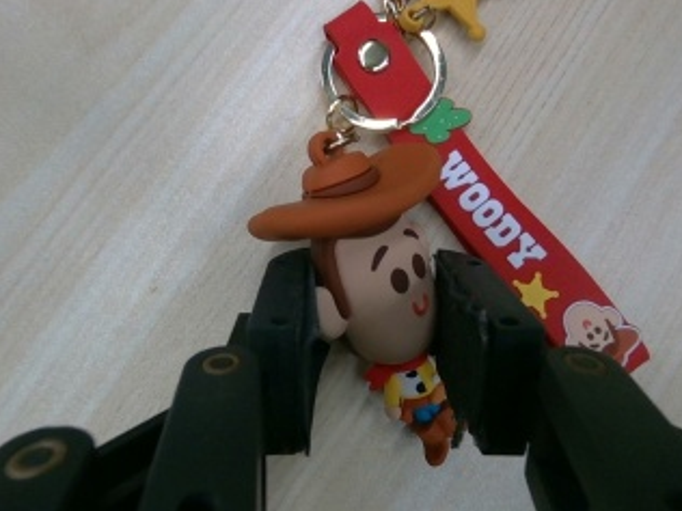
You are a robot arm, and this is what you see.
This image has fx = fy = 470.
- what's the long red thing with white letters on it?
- a keychain strap
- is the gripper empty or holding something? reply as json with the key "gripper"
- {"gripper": "holding something"}
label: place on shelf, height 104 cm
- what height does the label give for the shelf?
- the label gives a height of 104 cm.
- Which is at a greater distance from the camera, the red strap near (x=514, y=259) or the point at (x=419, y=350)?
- the red strap near (x=514, y=259)
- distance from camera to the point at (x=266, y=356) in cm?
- 7.3 cm
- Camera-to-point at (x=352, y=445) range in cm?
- 11.4 cm
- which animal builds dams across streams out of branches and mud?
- a beaver
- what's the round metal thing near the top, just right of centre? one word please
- ring
